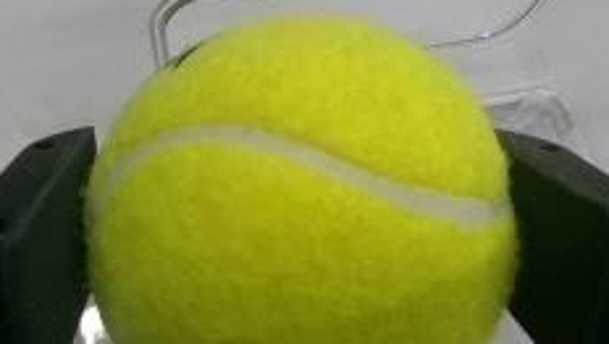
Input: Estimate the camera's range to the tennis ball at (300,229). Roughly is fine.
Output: 73 millimeters
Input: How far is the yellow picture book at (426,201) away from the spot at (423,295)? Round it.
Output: I'd need a view that shows the yellow picture book, and this one doesn't.
